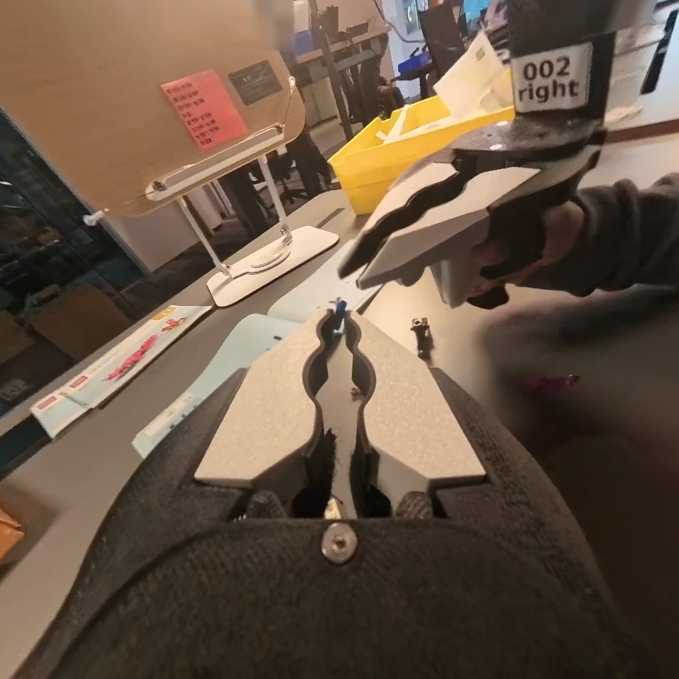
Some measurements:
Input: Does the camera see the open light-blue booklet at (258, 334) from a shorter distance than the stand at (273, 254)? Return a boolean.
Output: True
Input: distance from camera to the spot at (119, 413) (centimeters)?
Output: Maybe 33.1cm.
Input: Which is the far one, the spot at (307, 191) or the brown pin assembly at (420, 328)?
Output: My answer is the spot at (307, 191).
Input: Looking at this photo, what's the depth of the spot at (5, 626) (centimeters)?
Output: The depth is 19.1cm.
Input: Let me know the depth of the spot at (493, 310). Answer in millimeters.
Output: Depth: 250mm.
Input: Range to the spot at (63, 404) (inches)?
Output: Depth: 14.8in.
